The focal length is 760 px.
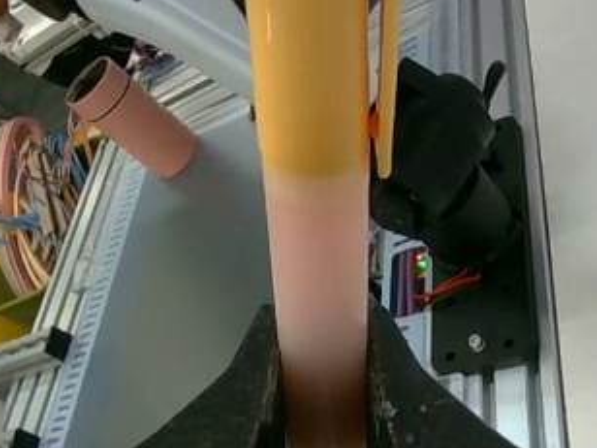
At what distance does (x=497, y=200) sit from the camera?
478 mm

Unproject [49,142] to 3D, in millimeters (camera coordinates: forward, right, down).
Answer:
(1527, -492, -162)

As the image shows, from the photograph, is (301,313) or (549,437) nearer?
(301,313)

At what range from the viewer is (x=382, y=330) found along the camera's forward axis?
0.127 m

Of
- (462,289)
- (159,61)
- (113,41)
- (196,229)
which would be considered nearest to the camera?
(462,289)

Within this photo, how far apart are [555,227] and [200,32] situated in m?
0.259

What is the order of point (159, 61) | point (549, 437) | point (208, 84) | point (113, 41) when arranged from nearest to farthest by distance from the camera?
point (549, 437) < point (208, 84) < point (159, 61) < point (113, 41)

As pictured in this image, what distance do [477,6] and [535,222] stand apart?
25.6cm

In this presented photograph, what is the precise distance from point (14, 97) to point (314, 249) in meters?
2.548

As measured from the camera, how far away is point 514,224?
0.493 m

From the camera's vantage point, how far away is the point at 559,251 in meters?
0.482

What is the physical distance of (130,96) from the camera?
0.774 metres

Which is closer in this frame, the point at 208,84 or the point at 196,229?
the point at 196,229

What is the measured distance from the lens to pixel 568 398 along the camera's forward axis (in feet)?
1.393

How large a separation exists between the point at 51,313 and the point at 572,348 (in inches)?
23.29

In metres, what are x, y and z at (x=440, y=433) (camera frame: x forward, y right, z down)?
(0.085, 0.016, 0.024)

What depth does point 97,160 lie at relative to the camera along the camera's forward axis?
989mm

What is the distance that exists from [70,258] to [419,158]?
57.5cm

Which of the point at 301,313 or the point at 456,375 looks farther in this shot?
the point at 456,375

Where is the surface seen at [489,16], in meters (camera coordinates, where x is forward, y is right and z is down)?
(0.652, 0.167, -0.181)

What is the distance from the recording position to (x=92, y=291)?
81.4 centimetres

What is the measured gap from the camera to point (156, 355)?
2.245 ft

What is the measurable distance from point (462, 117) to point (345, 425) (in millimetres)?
327
